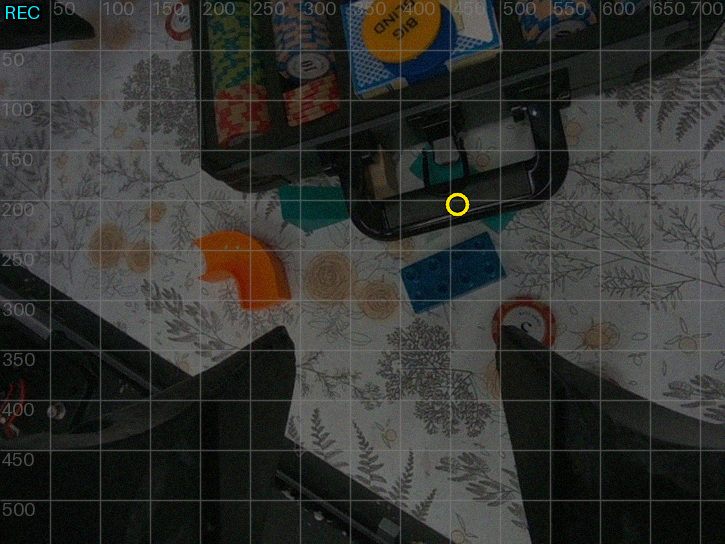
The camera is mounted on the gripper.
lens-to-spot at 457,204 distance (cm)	29.3
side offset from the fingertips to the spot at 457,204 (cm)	right by 3.6
